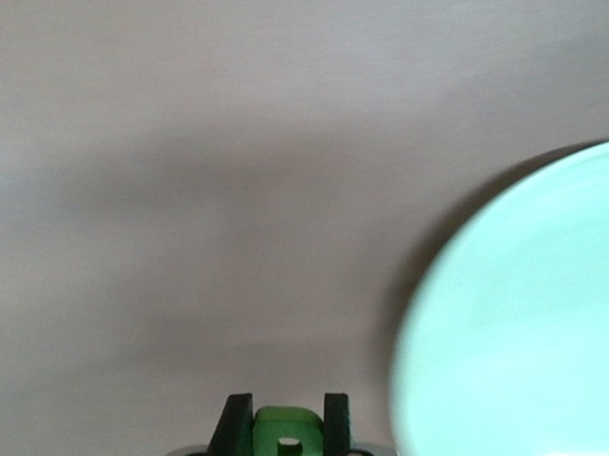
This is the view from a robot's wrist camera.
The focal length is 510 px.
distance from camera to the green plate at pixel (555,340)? The green plate at pixel (555,340) has a depth from the camera of 21.8 centimetres.
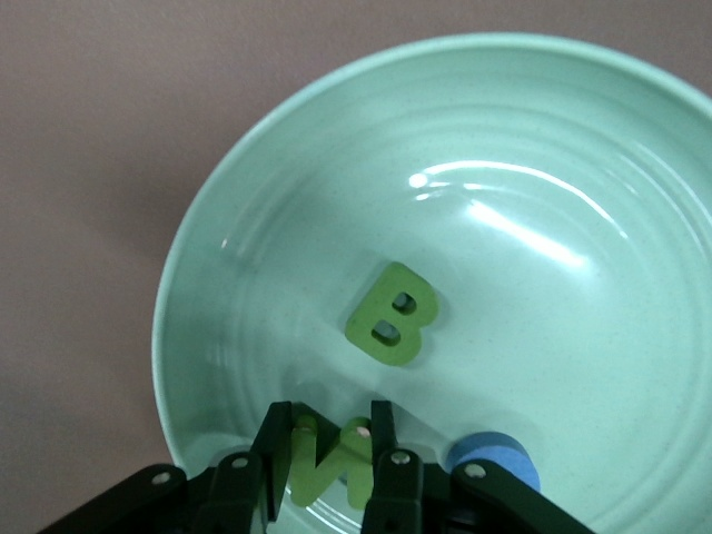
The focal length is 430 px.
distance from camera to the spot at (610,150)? The spot at (610,150) has a depth from the camera of 12.9 centimetres.
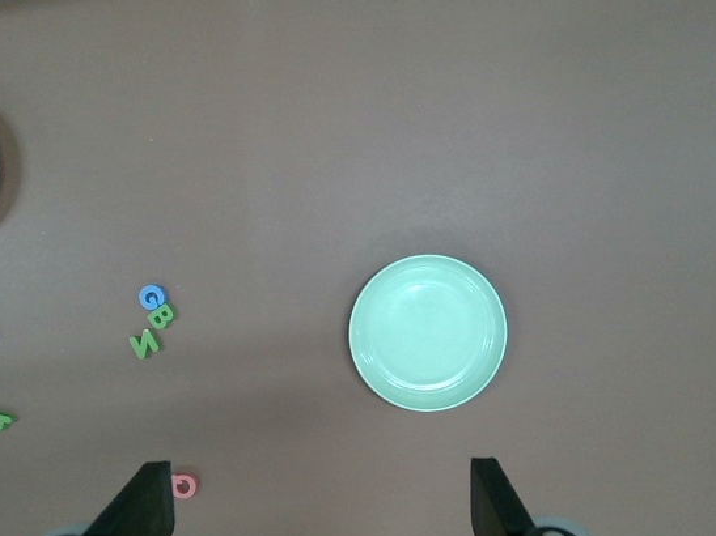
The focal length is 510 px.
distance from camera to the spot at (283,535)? The spot at (283,535) has a depth from the camera of 65.7 centimetres.
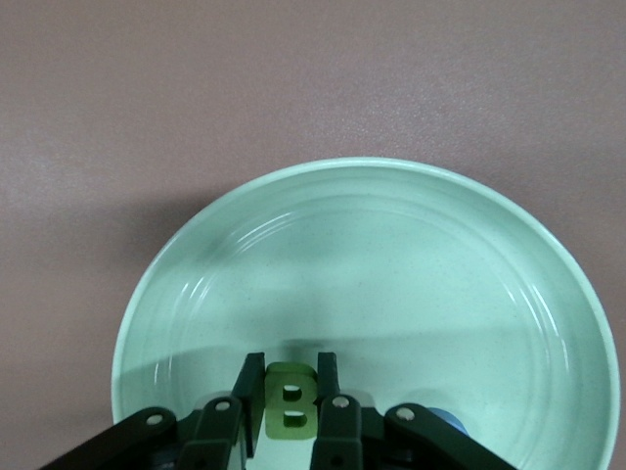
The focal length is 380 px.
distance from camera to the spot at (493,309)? The spot at (493,309) has a depth from the camera of 16.0 centimetres.
